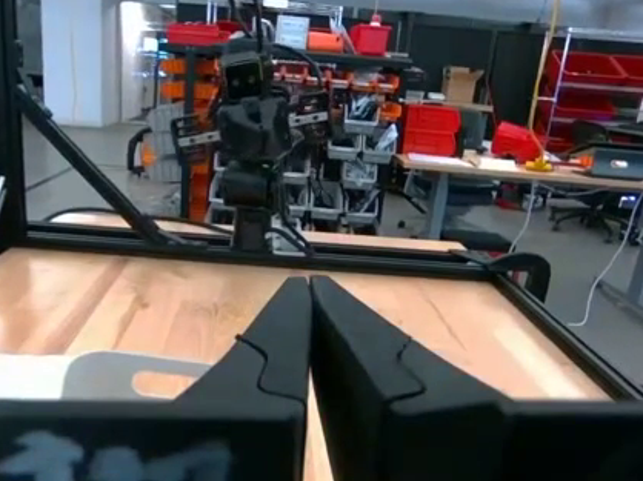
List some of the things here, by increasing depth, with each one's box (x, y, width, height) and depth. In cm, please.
- wooden desk: [54, 212, 411, 40]; 84.3 cm
- red plastic bin: [349, 23, 43, 34]; 218.2 cm
- red plastic bin: [405, 104, 56, 30]; 239.8 cm
- red plastic bin: [403, 129, 54, 28]; 241.3 cm
- red plastic bin: [491, 123, 55, 40]; 245.4 cm
- cardboard box: [441, 66, 42, 37]; 386.4 cm
- red plastic bin: [546, 51, 82, 35]; 389.2 cm
- red plastic bin: [538, 91, 77, 29]; 394.1 cm

